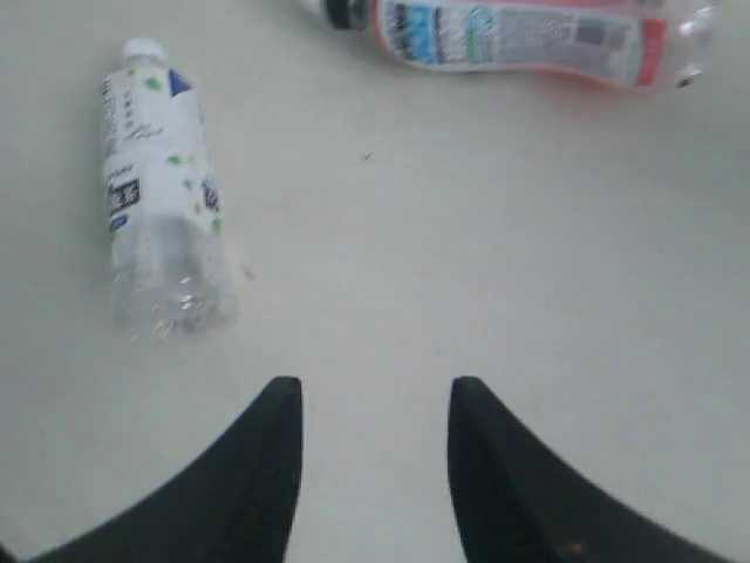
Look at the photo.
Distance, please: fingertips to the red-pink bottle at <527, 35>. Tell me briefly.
Around 25 cm, I'd say.

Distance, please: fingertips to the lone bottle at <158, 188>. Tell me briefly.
Around 25 cm, I'd say.

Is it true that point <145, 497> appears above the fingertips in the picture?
No.

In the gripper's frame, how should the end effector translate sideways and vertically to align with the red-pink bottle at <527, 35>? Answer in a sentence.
The gripper should go 8 cm to the right and 8 cm up.

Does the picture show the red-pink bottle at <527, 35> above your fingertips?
Yes.

